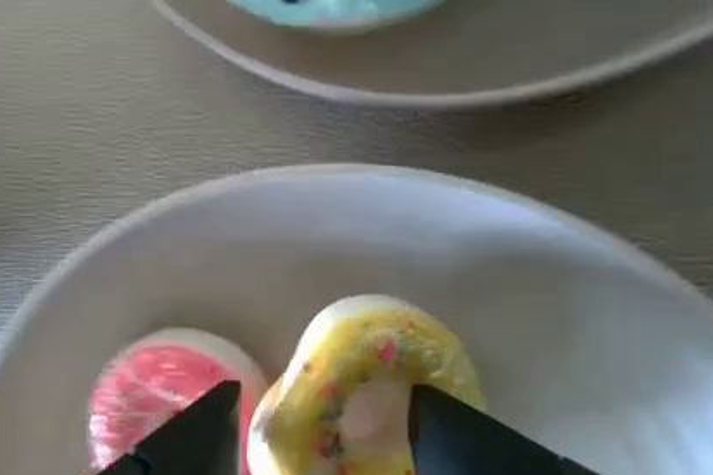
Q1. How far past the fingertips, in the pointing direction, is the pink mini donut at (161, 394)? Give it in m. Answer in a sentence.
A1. Along the tool axis, the pink mini donut at (161, 394) sits beyond the tool tip by 0.015 m.

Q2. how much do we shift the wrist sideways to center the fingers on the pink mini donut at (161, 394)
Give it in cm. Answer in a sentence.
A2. Taken left-right from the claw, the pink mini donut at (161, 394) is located 3.8 cm left.

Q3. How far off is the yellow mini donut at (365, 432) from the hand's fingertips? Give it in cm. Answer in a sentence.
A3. Measured from the fingertips, the yellow mini donut at (365, 432) is 0.7 cm away.

